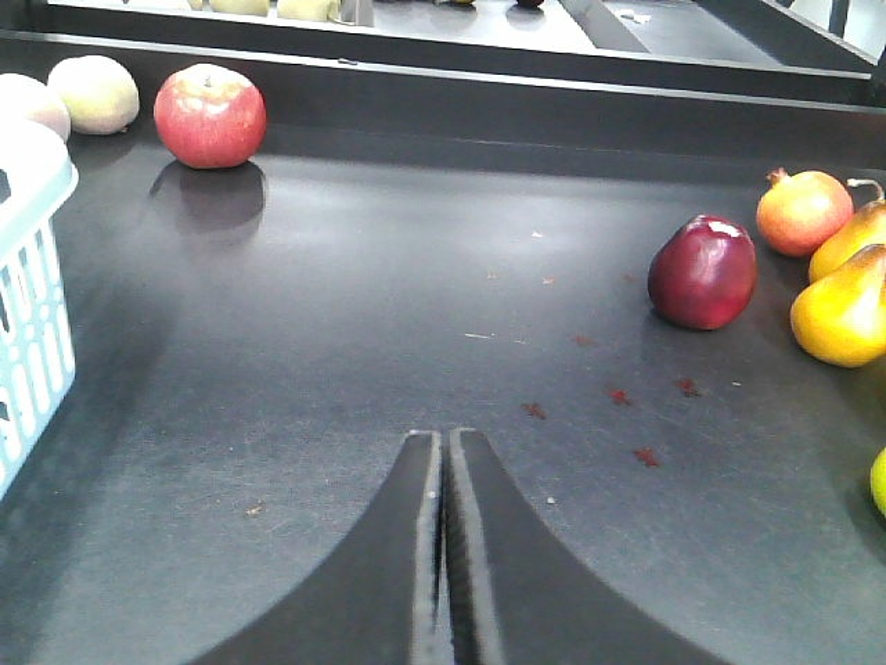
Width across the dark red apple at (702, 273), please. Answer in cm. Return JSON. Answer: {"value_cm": 7.7}
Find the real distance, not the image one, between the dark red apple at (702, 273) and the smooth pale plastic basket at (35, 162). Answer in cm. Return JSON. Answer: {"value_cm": 43.1}
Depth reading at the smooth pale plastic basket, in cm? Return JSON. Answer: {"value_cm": 33.7}
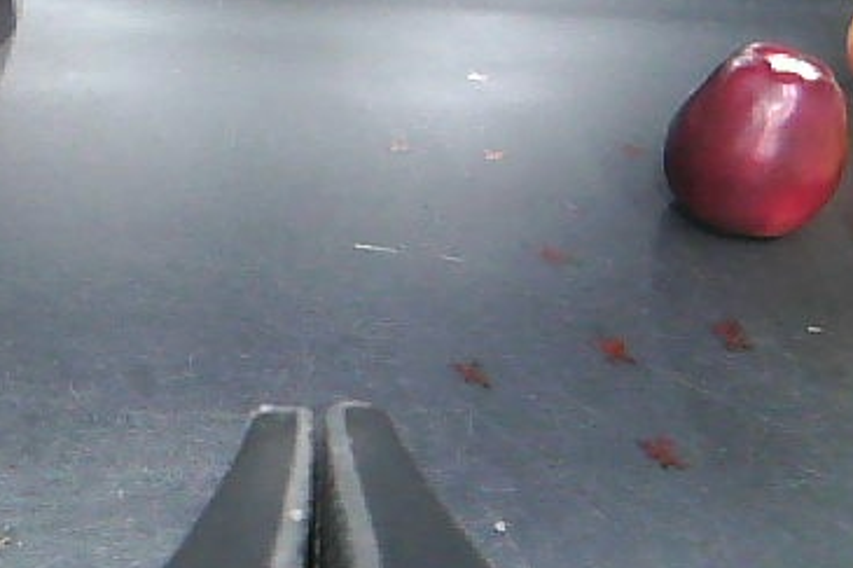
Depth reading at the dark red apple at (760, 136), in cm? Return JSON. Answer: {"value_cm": 50.7}
